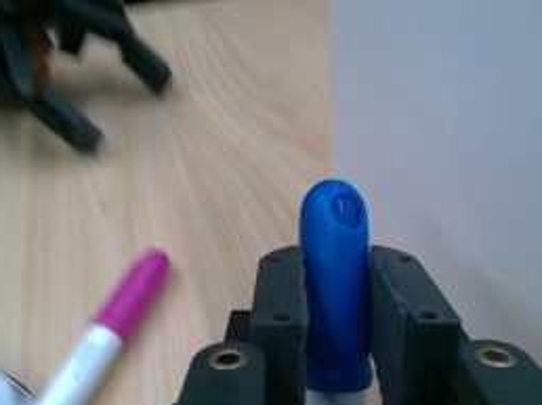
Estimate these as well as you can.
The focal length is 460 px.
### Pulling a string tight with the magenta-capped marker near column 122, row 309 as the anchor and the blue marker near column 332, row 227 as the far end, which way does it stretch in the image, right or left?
right

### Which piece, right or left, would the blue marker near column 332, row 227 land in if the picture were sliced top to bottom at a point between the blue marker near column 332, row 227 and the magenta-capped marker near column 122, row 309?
right

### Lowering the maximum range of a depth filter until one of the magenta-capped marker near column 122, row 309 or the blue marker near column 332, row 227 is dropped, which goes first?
the magenta-capped marker

